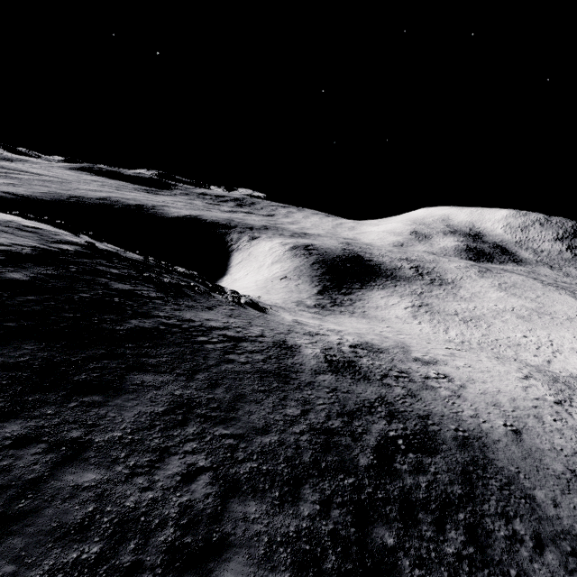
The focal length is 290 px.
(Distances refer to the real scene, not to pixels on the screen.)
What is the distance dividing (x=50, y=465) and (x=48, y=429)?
115 cm

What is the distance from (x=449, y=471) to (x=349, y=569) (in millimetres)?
7200

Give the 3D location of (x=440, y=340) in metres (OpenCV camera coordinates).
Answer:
(23.04, 7.86, 43.75)

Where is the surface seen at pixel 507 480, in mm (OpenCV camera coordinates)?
(9680, 8522, 12773)

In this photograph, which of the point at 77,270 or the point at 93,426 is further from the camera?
the point at 77,270

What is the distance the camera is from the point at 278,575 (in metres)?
6.64

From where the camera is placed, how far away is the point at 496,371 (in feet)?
87.7

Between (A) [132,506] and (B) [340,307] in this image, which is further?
(B) [340,307]

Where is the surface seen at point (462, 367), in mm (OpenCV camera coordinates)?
(15603, 7092, 25938)

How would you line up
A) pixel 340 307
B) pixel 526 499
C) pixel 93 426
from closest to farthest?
pixel 93 426
pixel 526 499
pixel 340 307

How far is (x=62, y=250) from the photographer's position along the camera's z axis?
18.8m

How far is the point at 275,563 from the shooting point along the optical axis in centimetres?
686

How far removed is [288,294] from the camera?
58.4 m

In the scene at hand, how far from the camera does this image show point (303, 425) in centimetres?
1186

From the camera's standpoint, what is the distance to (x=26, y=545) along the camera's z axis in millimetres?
5531

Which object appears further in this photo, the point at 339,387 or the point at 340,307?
the point at 340,307

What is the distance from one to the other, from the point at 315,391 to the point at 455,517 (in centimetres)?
693

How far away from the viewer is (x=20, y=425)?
24.7 feet

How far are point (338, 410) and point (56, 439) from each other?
10.6 metres

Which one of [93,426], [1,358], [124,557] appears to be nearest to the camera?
[124,557]

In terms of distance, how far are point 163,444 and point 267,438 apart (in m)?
3.55

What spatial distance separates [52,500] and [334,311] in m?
48.2

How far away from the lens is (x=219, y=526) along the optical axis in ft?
23.4
